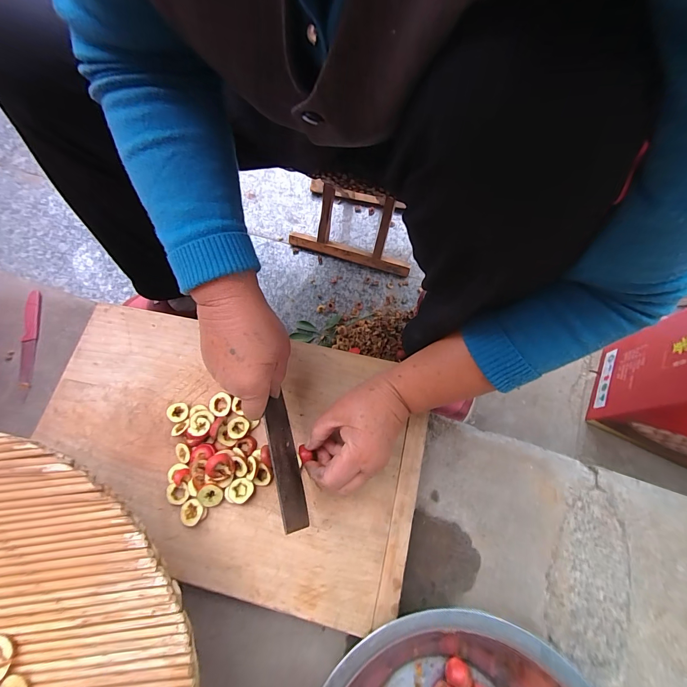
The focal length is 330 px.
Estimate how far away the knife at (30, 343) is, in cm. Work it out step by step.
Edge pixels: (38, 290), (24, 397)
Physical span across the line of sight ≈ 15.5 cm
Span in the image = √((38 − 24)² + (397 − 290)²) = 108 px
Distance = focal length × physical span / span in the image = 330 × 15.5 / 108 = 47.4 cm
